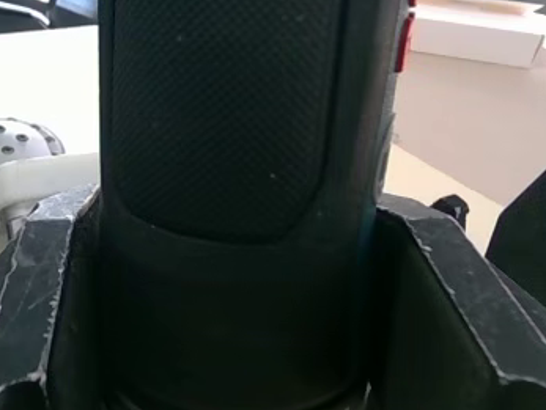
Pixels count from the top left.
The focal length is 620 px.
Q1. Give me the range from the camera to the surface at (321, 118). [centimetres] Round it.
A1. 6 centimetres

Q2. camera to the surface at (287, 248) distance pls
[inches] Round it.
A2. 3 inches

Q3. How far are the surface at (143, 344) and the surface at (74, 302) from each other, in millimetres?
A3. 11 millimetres

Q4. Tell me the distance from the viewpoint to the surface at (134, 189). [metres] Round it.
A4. 0.07 metres

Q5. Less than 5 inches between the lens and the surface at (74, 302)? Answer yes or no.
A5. Yes

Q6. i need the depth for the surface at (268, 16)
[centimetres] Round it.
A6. 6 centimetres

